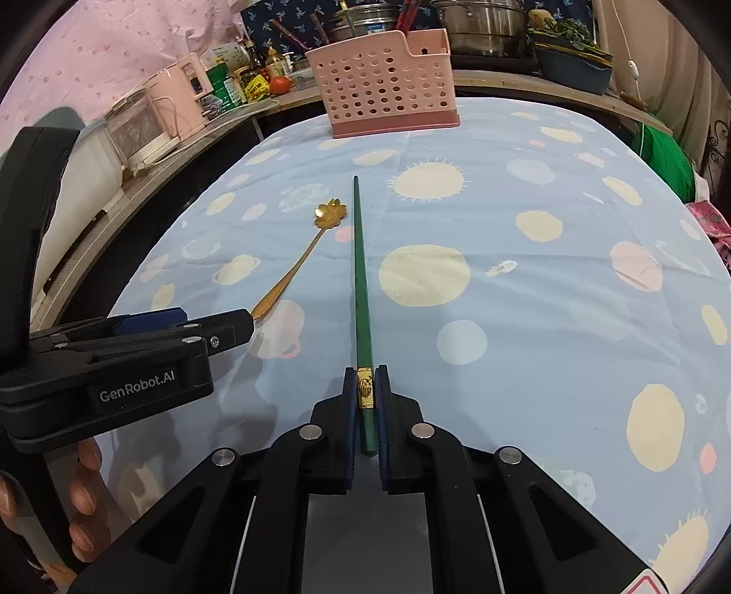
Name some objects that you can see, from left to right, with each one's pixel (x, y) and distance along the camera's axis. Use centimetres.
red tomato: [278, 85]; 69.7 cm
clear plastic container: [302, 79]; 64.3 cm
pink plastic basket: [393, 81]; 27.3 cm

